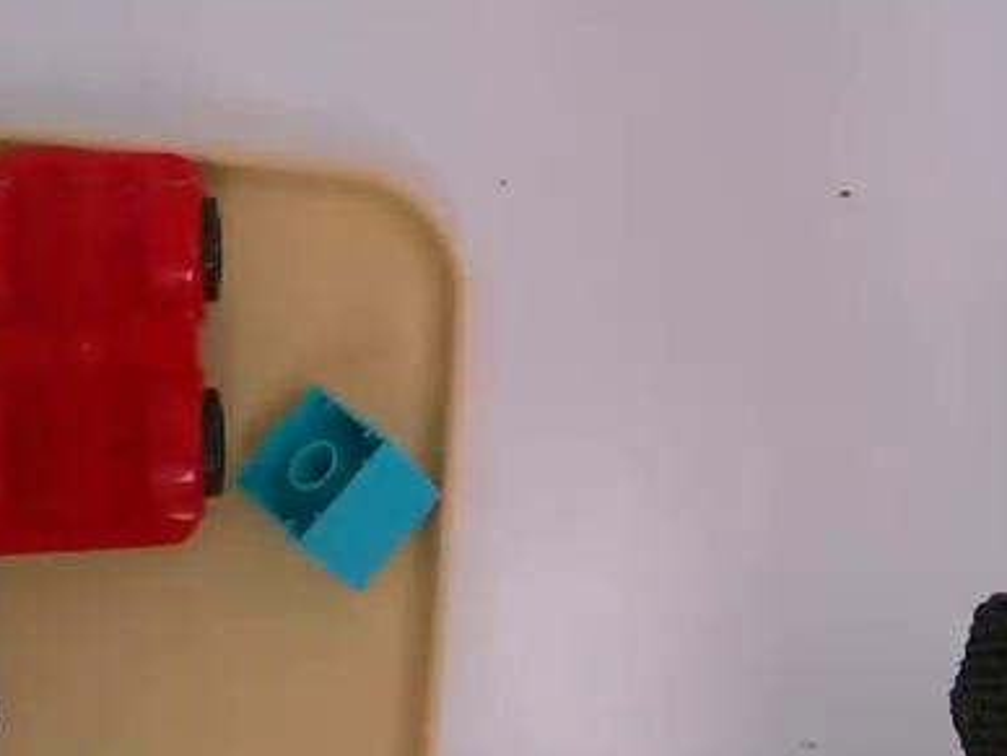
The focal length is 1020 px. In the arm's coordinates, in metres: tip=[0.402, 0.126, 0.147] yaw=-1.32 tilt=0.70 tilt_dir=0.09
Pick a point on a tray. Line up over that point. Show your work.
Tray: pixel (424, 687)
Going straight down, the gripper lands at: (389, 579)
Error right in the image ~ 0.010 m
Error up in the image ~ -0.027 m
Image right, in the arm's axes = (cos(yaw), sin(yaw)) = (cos(-1.32), sin(-1.32)) = (0.248, -0.969)
Image up, in the arm's axes = (-sin(yaw), cos(yaw)) = (0.969, 0.248)
Move = error right * image right + error up * image up = 0.010 * (0.248, -0.969) + (-0.027) * (0.969, 0.248) = (-0.024, -0.016) m
Target = tip + move = (0.402, 0.126) + (-0.024, -0.016) = (0.378, 0.110) m
Distance to move = sqrt((-0.024)**2 + (-0.016)**2) = 0.029 m
Lined up before the move (within 0.02 m)? 0.029 >= 0.02, so no
